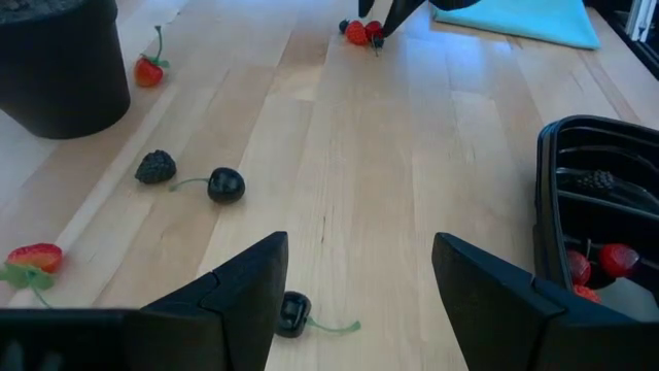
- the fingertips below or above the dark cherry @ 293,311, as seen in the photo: above
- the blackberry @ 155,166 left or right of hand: left
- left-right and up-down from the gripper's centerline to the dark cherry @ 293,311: 3.1 centimeters left, 6.8 centimeters down
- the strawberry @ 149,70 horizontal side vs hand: left
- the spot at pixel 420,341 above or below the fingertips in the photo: below
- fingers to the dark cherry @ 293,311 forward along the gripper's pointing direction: 5.0 centimeters
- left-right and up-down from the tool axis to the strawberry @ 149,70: 17.8 centimeters left, 5.4 centimeters up
